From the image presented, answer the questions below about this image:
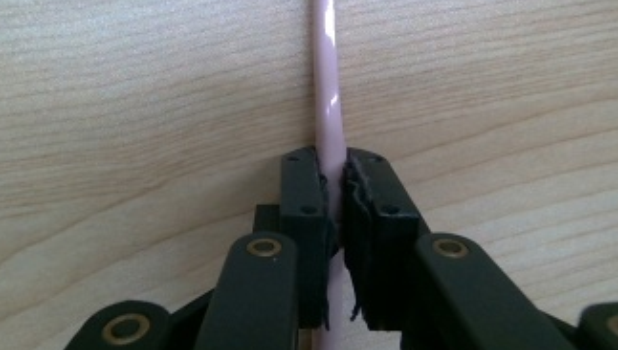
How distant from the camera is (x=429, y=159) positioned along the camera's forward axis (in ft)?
0.370

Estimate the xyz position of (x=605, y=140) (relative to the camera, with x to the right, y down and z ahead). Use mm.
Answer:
(83, -10, 120)

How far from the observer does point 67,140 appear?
3.84 inches

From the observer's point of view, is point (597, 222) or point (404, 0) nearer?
point (404, 0)

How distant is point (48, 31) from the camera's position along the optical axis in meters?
0.093

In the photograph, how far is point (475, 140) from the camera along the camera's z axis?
114mm

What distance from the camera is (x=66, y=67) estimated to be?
9.5 cm

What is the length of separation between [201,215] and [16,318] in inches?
2.17

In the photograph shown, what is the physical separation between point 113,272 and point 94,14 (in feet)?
0.209

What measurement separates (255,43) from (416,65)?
4.1 cm

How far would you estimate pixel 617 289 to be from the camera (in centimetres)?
13.0

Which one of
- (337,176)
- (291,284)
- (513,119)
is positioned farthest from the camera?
(513,119)

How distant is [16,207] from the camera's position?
0.098 meters

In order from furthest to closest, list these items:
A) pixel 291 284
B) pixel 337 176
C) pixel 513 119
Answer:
1. pixel 513 119
2. pixel 337 176
3. pixel 291 284

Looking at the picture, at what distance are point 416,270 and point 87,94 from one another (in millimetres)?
84

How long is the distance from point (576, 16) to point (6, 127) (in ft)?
0.480

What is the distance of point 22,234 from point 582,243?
15.4cm

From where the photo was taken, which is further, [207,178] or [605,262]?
[605,262]

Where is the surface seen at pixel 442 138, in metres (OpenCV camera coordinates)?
(0.035, -0.010, 0.112)

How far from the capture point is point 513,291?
0.206ft

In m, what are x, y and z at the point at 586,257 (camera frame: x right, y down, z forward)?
(0.082, 0.024, 0.126)

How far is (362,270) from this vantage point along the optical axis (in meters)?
0.081
